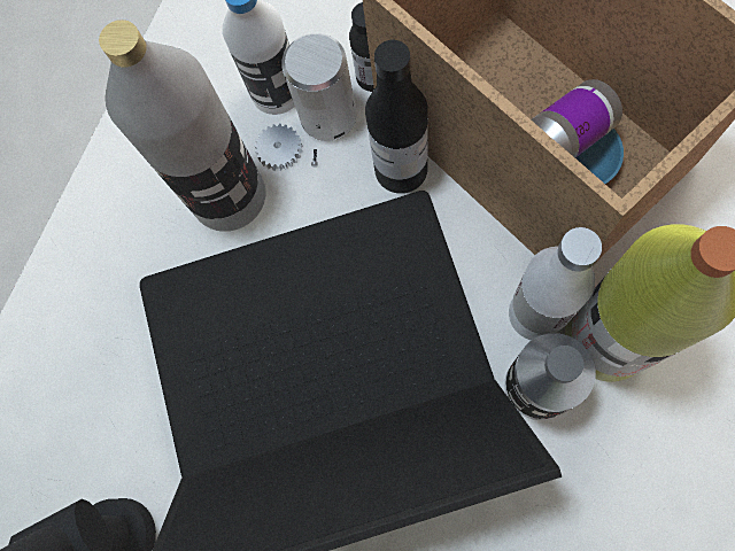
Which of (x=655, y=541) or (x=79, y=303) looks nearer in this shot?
(x=655, y=541)

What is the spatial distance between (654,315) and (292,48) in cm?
44.0

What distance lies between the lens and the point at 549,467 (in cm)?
55.5

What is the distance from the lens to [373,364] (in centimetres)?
76.4

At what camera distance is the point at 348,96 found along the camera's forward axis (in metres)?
0.787

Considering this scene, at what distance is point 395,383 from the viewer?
2.482 ft

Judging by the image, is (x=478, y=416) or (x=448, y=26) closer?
(x=478, y=416)

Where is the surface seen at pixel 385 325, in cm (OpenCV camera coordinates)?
(1.9, 5.2, 77.5)

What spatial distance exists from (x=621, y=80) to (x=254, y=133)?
16.23 inches

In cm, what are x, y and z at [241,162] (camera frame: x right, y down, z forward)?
(-12.5, -11.2, 73.3)

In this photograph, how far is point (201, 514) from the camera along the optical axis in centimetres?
65.4

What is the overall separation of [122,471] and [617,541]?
502 millimetres

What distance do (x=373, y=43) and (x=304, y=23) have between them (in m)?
0.212

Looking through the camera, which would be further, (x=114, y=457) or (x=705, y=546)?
(x=114, y=457)

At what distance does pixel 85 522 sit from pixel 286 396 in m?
0.225

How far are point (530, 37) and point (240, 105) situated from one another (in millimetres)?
349

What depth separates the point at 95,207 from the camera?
85.1 centimetres

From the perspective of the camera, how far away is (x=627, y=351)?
61.3 cm

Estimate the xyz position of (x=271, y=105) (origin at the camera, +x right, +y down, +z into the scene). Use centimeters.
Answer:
(-11.0, -19.5, 84.3)

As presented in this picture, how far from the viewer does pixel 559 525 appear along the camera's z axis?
2.363 feet

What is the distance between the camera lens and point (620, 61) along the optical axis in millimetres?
764
